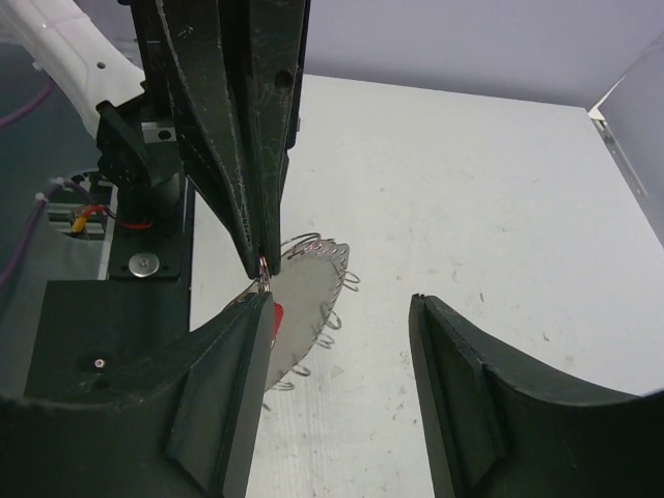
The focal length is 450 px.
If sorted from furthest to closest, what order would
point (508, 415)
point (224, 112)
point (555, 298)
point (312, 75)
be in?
point (312, 75), point (555, 298), point (224, 112), point (508, 415)

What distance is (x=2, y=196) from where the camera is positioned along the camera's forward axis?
19.23 inches

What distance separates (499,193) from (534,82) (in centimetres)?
28.5

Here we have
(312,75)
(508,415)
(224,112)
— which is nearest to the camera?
(508,415)

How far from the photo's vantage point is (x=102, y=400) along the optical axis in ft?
0.201

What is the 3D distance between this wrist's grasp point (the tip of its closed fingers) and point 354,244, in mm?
411

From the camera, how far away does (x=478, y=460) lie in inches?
3.07

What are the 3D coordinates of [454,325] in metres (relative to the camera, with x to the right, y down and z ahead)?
(0.030, 0.019, 0.109)

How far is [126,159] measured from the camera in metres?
0.403

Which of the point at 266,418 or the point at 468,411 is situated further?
the point at 266,418

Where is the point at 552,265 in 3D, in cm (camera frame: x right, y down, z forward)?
(30.9, 2.2, 61.6)

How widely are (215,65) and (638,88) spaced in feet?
2.894

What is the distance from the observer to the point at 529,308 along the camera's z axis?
56.8 centimetres

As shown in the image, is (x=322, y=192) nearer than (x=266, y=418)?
No

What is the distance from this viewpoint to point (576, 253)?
639 millimetres

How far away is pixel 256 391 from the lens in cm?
13.0

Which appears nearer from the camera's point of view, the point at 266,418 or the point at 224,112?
the point at 224,112

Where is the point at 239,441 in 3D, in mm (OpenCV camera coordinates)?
(-22, 47, 110)

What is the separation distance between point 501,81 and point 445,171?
26.5 cm

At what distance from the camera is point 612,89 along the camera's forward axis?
838mm

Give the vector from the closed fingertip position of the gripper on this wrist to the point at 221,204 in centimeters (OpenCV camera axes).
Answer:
(-5.3, -3.8, 5.9)

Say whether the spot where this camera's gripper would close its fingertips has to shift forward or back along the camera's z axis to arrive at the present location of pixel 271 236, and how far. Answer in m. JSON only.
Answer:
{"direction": "forward", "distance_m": 0.043}

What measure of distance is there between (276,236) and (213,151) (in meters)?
0.043

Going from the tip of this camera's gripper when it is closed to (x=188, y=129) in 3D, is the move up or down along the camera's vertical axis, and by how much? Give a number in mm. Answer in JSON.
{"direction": "up", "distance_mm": 71}

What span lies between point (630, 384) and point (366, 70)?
1.955 ft

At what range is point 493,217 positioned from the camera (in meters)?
0.639

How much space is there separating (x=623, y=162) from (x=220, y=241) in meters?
0.734
